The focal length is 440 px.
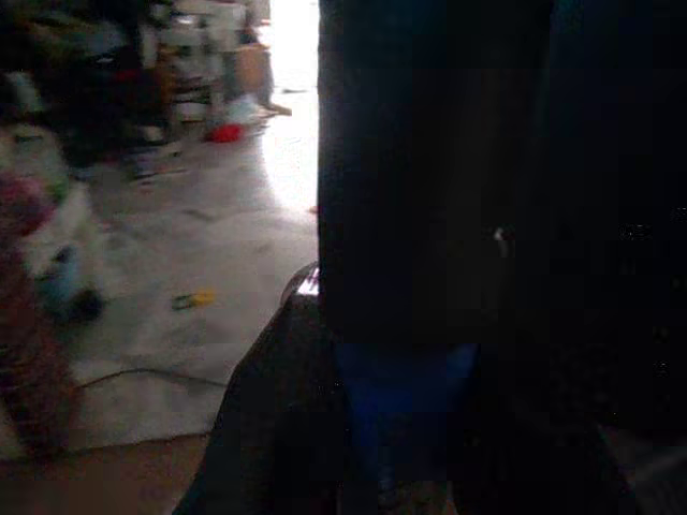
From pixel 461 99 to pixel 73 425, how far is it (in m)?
1.152

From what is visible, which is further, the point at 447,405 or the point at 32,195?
the point at 32,195

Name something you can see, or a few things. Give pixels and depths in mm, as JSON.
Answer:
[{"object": "blue handle", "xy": [403, 412], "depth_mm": 67}]

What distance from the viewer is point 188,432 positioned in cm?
94.9

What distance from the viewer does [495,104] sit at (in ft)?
0.216

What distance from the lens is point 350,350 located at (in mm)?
65

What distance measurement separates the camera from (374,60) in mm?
65

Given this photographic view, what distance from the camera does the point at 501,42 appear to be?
6.0 cm

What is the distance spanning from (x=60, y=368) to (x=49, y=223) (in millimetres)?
333

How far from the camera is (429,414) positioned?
6.7 cm

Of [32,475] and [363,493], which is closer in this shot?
[363,493]

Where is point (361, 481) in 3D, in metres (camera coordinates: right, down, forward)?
(0.003, 0.037, 0.070)

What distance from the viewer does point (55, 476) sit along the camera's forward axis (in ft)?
2.841

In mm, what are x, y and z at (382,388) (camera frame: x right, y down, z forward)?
(6, 21, 66)

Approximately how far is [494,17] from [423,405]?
0.056m

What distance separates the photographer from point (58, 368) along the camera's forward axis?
0.920 m

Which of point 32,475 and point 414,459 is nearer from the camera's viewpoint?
point 414,459
